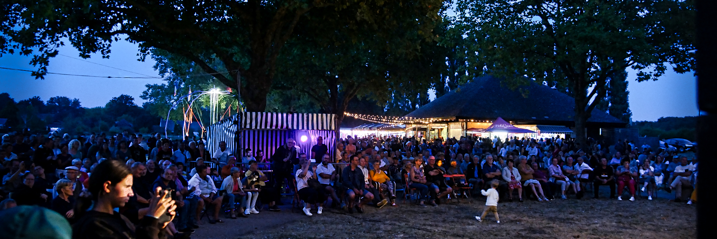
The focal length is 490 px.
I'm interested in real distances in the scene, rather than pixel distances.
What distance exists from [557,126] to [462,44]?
45.5 feet

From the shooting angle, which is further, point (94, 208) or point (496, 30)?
point (496, 30)

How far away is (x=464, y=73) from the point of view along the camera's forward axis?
83.5 ft

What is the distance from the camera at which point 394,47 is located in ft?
55.8

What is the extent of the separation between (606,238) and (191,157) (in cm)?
992

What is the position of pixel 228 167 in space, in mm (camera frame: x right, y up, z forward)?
(-2699, -999, 10125)

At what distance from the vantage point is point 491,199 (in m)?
9.18

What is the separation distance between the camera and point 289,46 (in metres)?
19.4

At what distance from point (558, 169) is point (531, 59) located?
8.11 metres

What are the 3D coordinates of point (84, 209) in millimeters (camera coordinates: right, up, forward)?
(-1471, -483, 2613)

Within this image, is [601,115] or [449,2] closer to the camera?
[449,2]

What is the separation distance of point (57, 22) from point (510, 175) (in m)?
12.5

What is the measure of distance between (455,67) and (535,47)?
27335mm

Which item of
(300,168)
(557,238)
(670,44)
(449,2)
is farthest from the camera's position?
(449,2)

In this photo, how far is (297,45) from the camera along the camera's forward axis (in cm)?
1864

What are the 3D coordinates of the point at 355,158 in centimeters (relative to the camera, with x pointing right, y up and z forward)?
(-7, -86, 1078)

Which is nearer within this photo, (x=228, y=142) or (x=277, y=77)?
(x=228, y=142)

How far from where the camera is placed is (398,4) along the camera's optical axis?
1483 cm

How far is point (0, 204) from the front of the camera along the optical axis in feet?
18.3

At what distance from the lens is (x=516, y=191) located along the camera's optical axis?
534 inches

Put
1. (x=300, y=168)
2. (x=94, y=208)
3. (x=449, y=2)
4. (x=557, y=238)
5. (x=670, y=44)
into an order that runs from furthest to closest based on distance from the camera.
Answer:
(x=449, y=2) > (x=670, y=44) > (x=300, y=168) > (x=557, y=238) > (x=94, y=208)

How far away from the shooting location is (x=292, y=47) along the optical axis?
20297 mm

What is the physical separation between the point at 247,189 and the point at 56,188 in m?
4.22
